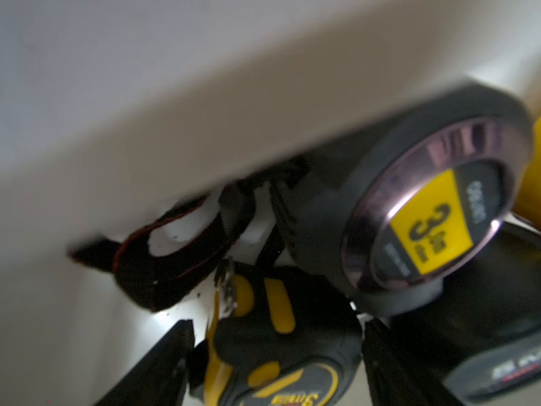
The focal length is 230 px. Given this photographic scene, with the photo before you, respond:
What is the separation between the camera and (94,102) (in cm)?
7.2

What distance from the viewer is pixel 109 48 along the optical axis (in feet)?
0.219

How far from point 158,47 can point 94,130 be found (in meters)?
0.033

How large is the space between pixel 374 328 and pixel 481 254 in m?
0.044

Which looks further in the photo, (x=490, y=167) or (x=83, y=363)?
(x=83, y=363)

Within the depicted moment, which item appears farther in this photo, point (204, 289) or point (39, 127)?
point (204, 289)

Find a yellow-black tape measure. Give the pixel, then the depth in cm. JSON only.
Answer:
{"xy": [284, 365], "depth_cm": 7.4}

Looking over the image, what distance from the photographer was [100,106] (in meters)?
0.073

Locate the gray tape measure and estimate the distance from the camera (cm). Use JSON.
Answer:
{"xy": [429, 225], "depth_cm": 5.0}

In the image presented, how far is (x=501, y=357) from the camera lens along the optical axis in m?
0.067

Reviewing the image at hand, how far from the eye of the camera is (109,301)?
0.309 ft

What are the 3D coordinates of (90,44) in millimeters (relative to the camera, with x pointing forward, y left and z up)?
(66, 51, 42)

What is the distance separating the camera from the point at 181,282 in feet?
0.278

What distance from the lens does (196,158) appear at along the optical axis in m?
0.080

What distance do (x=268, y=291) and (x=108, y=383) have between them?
2.63 inches

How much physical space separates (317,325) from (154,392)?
0.053 meters

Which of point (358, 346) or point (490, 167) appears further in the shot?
point (358, 346)

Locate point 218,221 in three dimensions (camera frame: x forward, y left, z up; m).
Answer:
(0.087, 0.019, -0.007)

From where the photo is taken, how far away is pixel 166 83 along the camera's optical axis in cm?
7.1
